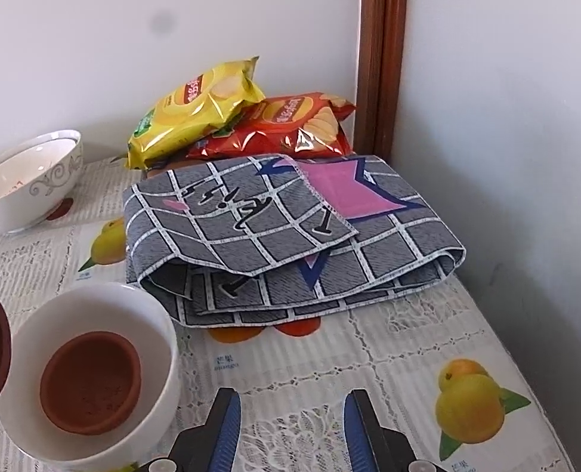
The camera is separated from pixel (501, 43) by 12.7 inches.
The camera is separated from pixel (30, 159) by 17.5 inches.
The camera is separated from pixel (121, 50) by 17.6 inches.
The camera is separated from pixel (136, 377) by 7.4 inches.
